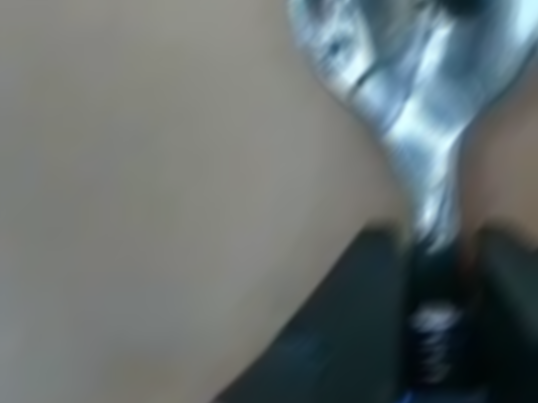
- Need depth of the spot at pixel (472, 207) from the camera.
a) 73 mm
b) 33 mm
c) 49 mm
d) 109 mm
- d)
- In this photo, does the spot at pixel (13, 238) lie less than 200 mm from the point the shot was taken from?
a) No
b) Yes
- b)
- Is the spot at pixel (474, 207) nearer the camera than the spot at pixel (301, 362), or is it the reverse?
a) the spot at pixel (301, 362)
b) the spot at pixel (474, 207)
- a)
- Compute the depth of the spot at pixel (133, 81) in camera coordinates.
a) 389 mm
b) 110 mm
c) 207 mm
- b)
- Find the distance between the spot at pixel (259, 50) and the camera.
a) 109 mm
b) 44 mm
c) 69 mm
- a)
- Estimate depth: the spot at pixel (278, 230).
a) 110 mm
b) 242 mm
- a)
